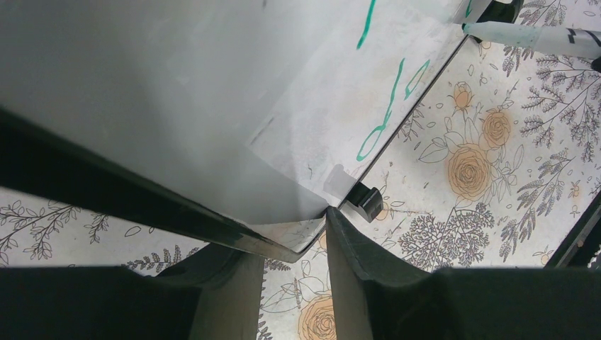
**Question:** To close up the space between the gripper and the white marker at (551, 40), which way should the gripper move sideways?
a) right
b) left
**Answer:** a

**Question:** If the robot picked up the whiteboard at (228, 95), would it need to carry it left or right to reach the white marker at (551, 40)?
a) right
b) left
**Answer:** a

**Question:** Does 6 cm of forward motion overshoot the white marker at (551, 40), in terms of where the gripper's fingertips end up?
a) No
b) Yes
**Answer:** b

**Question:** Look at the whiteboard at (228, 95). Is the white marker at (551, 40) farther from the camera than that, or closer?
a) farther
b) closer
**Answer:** a

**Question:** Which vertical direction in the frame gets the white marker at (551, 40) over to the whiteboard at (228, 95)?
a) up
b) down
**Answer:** b

